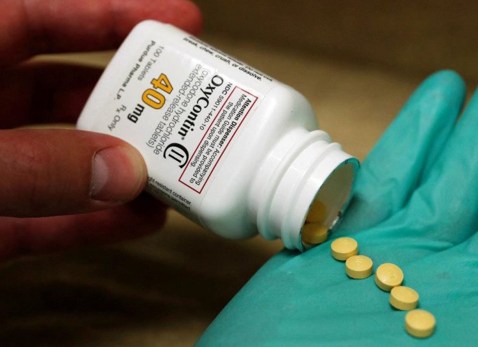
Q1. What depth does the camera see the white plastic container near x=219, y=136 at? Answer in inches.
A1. 7.6 in

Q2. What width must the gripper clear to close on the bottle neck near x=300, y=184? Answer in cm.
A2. 2.9 cm

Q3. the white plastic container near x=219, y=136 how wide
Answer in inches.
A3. 1.6 in

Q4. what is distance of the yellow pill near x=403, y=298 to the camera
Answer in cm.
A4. 18.7 cm

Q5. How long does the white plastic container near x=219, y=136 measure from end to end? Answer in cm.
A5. 7.0 cm

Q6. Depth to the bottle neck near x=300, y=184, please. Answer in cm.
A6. 19.1 cm

